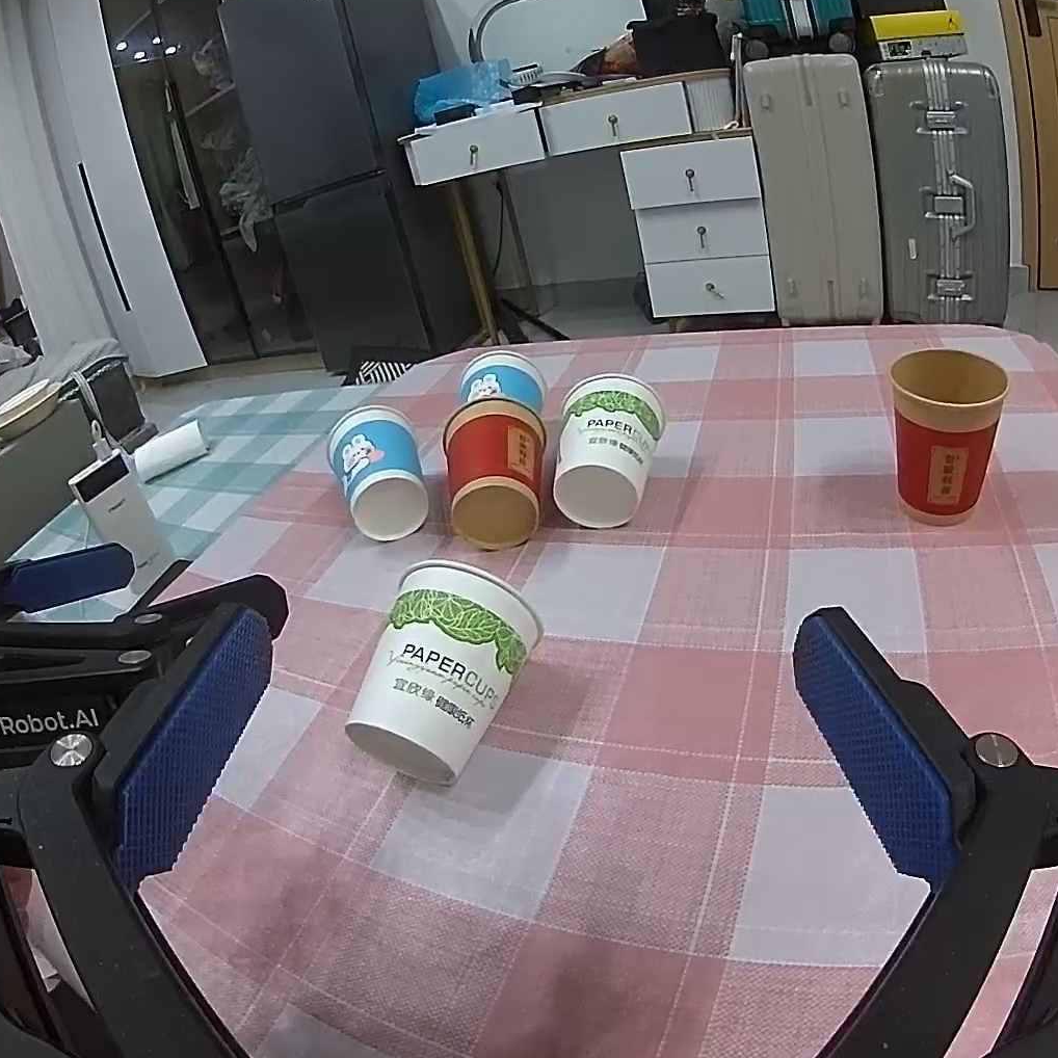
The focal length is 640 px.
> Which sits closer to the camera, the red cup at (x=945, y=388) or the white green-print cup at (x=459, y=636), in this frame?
The white green-print cup, it seems.
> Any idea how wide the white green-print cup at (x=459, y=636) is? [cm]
5.9 centimetres wide.
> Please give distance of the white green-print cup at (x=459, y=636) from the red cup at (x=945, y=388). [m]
Somewhere around 0.304 metres.
